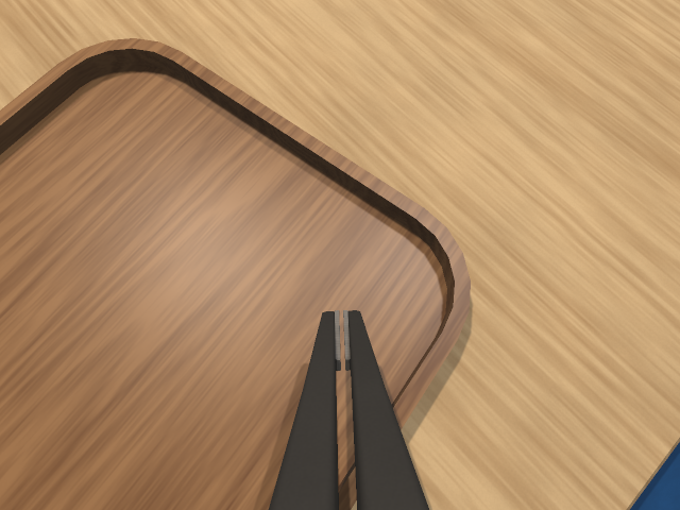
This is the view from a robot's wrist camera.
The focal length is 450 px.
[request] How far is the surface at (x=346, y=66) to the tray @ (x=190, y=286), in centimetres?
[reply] 14.0
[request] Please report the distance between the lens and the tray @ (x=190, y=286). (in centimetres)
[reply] 19.1
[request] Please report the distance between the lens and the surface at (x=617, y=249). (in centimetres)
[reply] 20.8
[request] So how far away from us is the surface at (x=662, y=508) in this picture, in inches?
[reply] 26.3
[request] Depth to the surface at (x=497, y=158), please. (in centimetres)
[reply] 22.3
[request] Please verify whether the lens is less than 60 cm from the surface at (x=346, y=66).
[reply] yes
